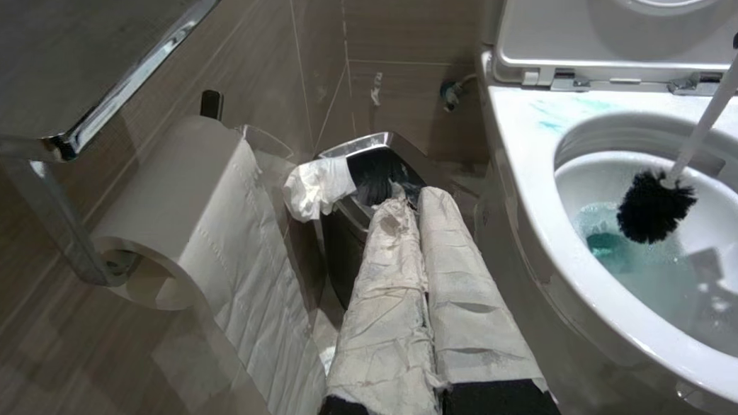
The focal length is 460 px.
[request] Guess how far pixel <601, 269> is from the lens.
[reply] 46.2 centimeters
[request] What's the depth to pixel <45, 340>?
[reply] 27.0 centimeters
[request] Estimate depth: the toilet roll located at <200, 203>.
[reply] 26.3 centimeters
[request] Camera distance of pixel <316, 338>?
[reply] 90.2 centimeters
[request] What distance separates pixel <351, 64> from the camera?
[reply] 113.3 centimeters
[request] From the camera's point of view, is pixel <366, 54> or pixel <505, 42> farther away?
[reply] Pixel <366, 54>
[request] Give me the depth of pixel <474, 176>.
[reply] 126.3 centimeters
